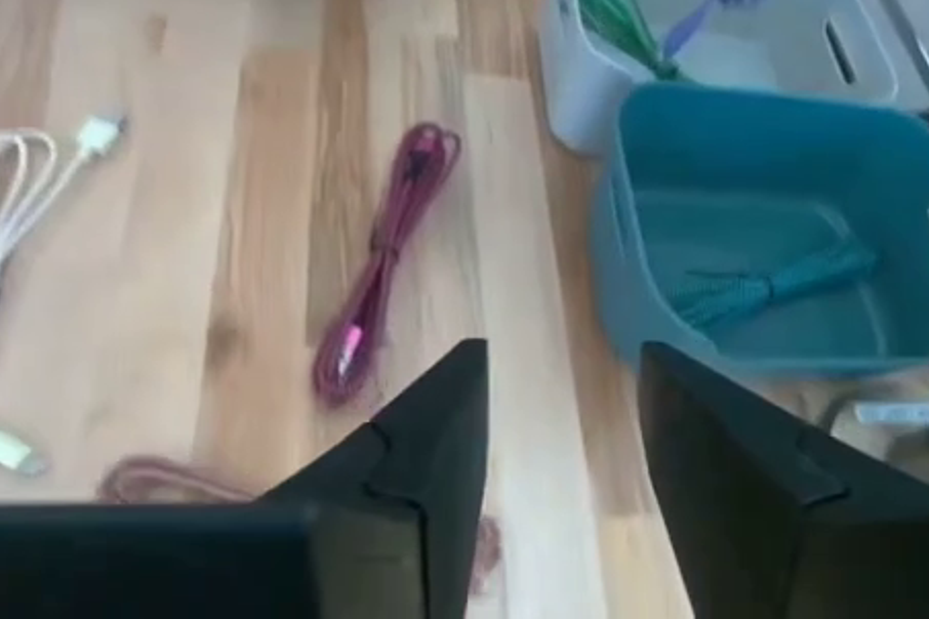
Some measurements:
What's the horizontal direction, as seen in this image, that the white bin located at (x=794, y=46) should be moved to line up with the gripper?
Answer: left
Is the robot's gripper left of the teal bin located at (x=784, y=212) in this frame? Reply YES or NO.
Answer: YES
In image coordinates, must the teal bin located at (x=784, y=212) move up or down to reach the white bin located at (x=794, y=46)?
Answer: up
